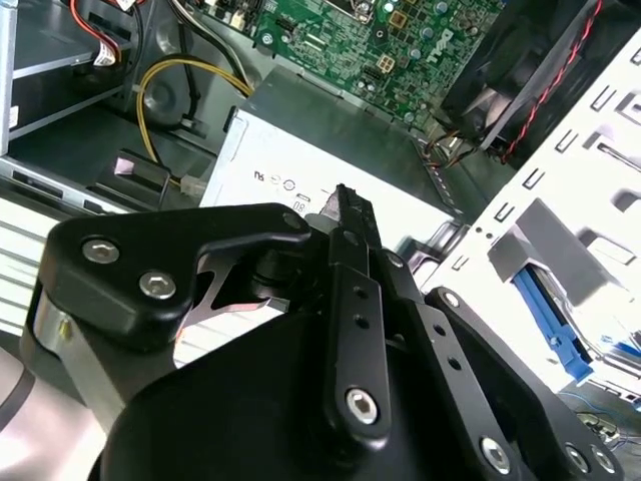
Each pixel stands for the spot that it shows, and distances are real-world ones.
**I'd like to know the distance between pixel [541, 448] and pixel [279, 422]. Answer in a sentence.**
The distance is about 53 mm.

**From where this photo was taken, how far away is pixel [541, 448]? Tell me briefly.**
About 77 mm from the camera.

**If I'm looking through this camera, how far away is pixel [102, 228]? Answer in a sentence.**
I'd say 79 mm.

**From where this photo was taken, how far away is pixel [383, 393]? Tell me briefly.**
66 mm.

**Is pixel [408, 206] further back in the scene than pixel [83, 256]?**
yep

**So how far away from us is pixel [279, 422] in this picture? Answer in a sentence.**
It's 63 mm away.

